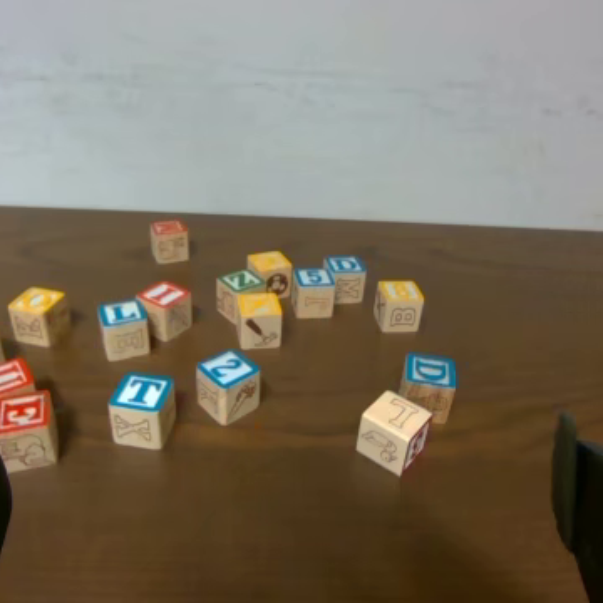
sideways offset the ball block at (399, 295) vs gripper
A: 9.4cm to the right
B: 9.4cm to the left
A
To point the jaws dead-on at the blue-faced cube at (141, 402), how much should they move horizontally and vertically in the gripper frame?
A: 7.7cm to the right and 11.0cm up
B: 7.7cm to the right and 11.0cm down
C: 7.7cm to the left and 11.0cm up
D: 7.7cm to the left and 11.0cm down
D
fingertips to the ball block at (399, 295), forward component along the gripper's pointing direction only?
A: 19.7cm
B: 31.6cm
B
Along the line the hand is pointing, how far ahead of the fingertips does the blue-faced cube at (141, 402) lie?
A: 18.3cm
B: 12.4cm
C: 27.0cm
A
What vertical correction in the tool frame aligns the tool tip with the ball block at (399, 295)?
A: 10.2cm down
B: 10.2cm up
A
